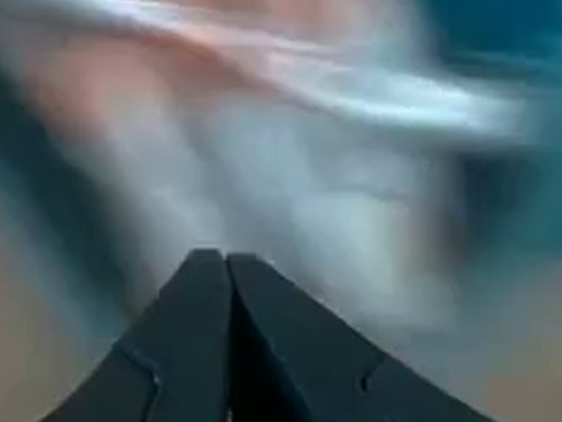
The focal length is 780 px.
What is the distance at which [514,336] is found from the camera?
9.97 inches

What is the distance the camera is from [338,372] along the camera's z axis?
0.072 m

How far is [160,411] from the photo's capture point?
6.3cm

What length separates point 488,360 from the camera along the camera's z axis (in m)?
0.247

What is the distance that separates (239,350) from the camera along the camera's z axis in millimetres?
87

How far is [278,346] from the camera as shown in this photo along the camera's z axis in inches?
3.02
